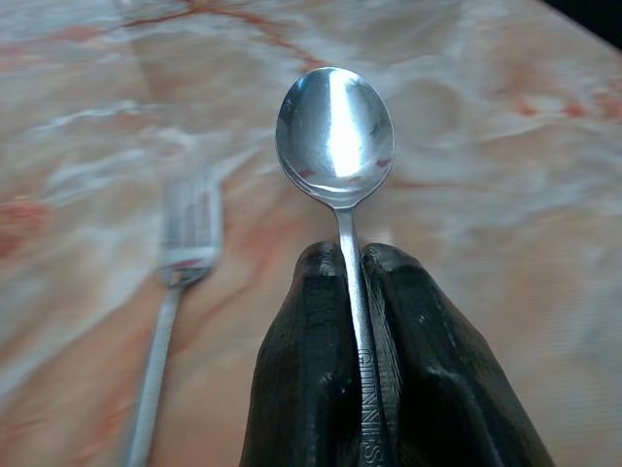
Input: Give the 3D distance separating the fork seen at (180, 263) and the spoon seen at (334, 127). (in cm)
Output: Close to 7.6 centimeters.
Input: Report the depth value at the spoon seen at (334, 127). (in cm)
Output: Somewhere near 13.8 centimeters.
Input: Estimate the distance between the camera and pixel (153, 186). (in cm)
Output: The depth is 18.6 centimeters.
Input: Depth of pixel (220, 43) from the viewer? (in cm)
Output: It's 31.1 centimeters away.
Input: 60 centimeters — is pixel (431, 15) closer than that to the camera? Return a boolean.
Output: True
